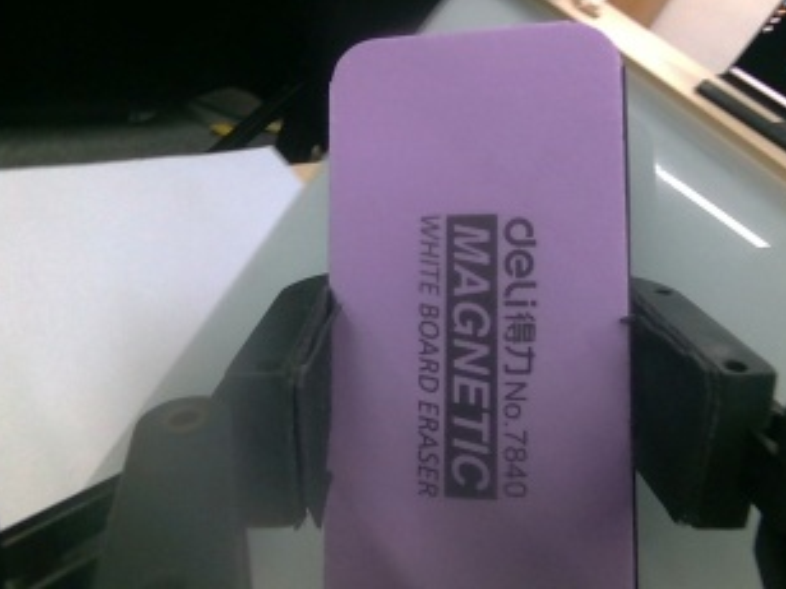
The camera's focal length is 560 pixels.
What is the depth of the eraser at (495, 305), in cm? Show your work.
True span ~ 4.2 cm
Opposite edges: (340, 305), (626, 305)
Span in pixels = 626 - 340 = 286 px
Depth = focal length * true span / span in pixels = 560 * 4.2 / 286 = 8.2 cm
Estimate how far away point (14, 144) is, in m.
1.395
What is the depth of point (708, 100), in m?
1.351
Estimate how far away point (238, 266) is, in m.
0.423
